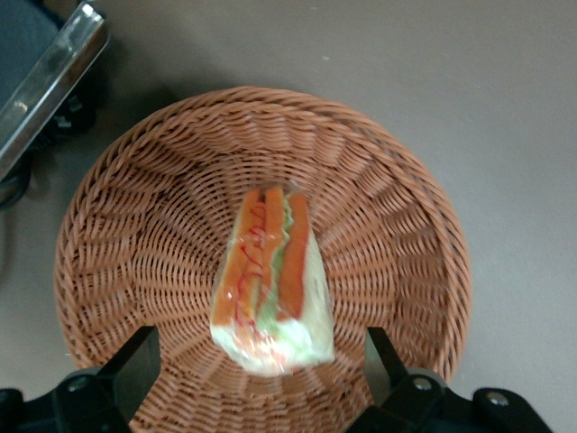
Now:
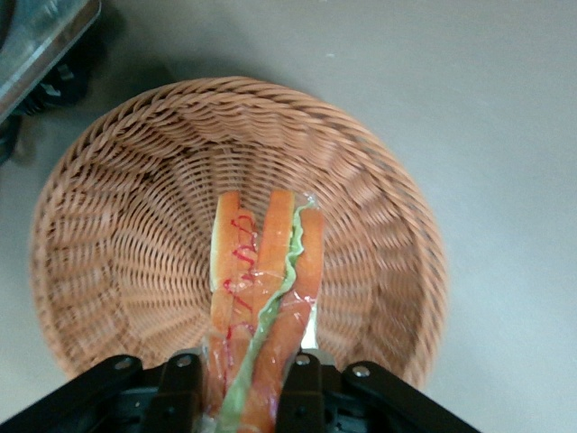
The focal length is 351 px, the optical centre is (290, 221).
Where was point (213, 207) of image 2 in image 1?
[230, 217]
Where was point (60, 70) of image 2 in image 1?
[70, 102]
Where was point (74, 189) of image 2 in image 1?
[94, 215]
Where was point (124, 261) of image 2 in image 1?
[147, 281]
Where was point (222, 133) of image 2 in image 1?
[231, 143]
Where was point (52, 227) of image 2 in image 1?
[76, 254]
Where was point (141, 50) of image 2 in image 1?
[143, 75]
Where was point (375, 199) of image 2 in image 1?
[387, 188]
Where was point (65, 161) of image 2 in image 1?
[84, 188]
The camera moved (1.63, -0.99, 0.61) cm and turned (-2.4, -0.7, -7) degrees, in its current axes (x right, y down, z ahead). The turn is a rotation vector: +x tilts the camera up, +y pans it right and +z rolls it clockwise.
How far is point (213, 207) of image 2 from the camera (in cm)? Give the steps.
Same point in image 1: (230, 217)
Lens distortion: small
Corrected for the turn = (230, 217) rotated by (2.4, 0.7, 7) degrees = (236, 195)
Shift in x = 236 - 213 = 23 px
Pixels from centre = 236 - 290 = -54 px
Depth = (focal length · move right - pixels from centre · move ahead) / shift = (351 · 1.63 - (-54) · 0.61) / 23 = (572.13 - (-32.94)) / 23 = 605.07 / 23 = 26.3 cm
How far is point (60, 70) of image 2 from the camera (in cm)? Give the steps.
Same point in image 1: (70, 102)
Lens distortion: small
Corrected for the turn = (70, 102) rotated by (2.4, 0.7, 7) degrees = (89, 60)
Shift in x = 89 - 60 = 29 px
Pixels from centre = 89 - 290 = -201 px
Depth = (focal length · move right - pixels from centre · move ahead) / shift = (351 · 1.63 - (-201) · 0.61) / 29 = (572.13 - (-122.61)) / 29 = 694.74 / 29 = 24.0 cm
